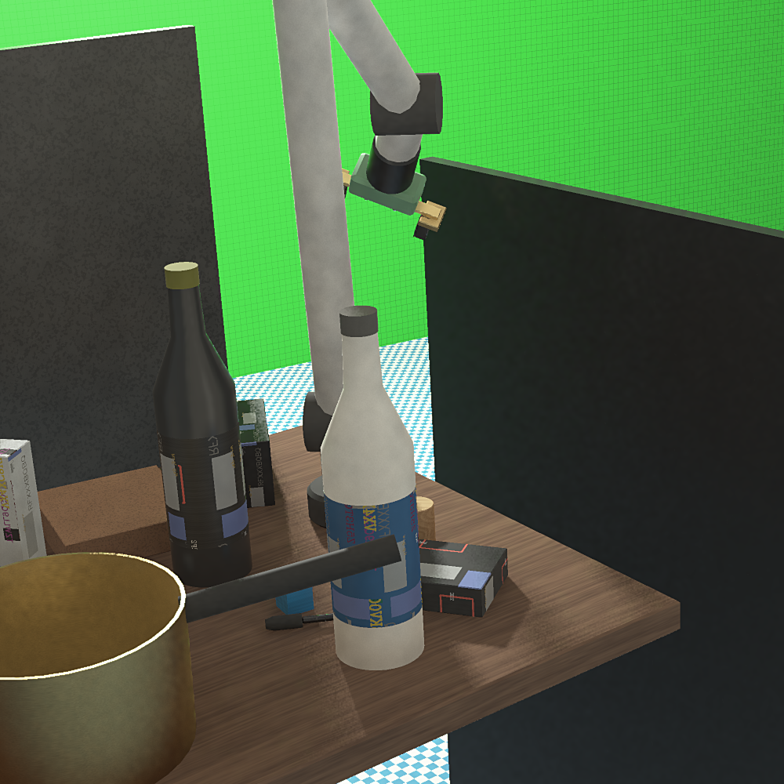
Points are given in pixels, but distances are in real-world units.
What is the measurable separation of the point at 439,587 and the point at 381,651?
10.7 cm

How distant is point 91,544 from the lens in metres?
1.448

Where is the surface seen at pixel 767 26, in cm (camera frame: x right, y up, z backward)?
(127.7, 124.2, -510.8)

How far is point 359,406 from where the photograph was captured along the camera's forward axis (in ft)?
3.906

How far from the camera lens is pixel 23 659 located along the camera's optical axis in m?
1.239

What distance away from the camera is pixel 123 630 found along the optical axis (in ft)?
4.076

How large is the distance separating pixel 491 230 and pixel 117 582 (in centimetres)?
69.5

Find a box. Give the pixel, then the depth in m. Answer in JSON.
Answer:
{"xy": [107, 515], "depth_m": 1.497}

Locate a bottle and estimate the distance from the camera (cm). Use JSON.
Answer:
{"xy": [372, 507], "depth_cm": 120.1}

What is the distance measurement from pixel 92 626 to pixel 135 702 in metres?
0.179

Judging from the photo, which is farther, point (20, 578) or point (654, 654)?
point (654, 654)

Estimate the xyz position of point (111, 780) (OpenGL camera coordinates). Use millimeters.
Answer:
(-203, -281, -1088)

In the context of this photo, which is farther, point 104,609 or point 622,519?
point 622,519

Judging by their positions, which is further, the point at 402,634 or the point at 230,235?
the point at 230,235

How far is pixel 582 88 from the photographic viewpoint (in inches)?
190.42

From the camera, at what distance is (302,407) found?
4.281 metres

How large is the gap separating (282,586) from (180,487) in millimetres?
266

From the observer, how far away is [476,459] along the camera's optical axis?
1867 mm

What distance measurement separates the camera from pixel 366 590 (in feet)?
4.023
